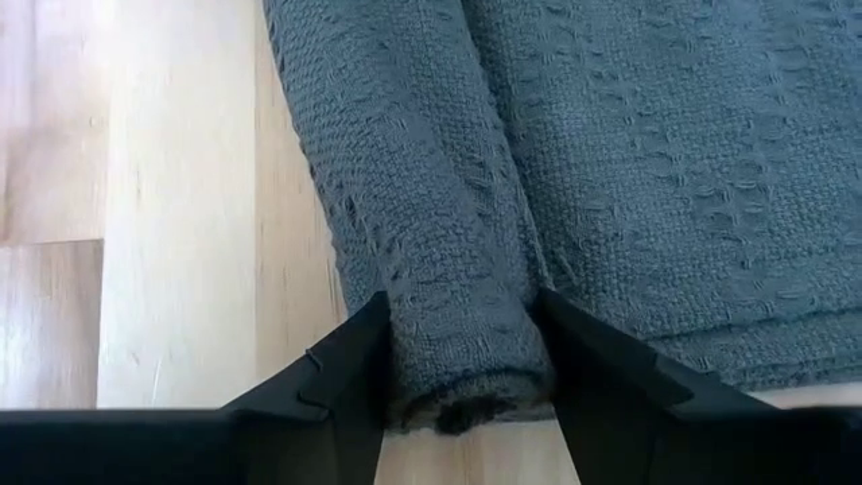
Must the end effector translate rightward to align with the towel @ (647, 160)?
yes
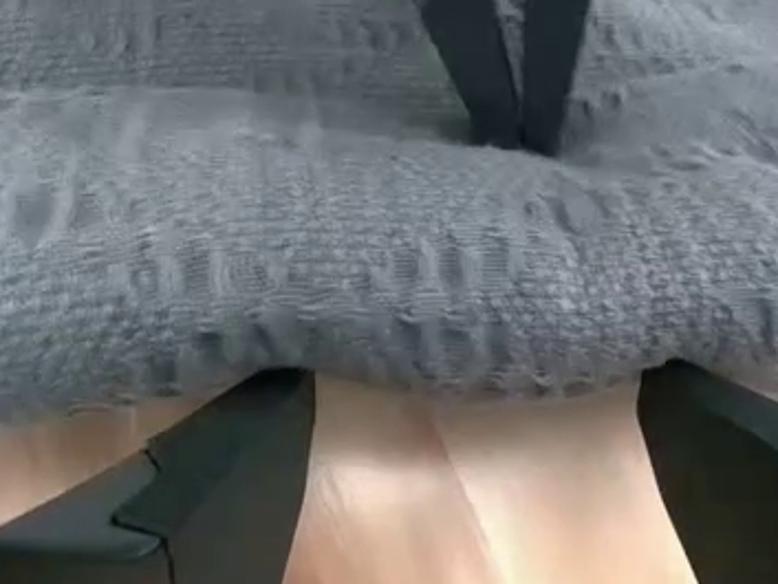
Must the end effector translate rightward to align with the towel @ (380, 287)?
no
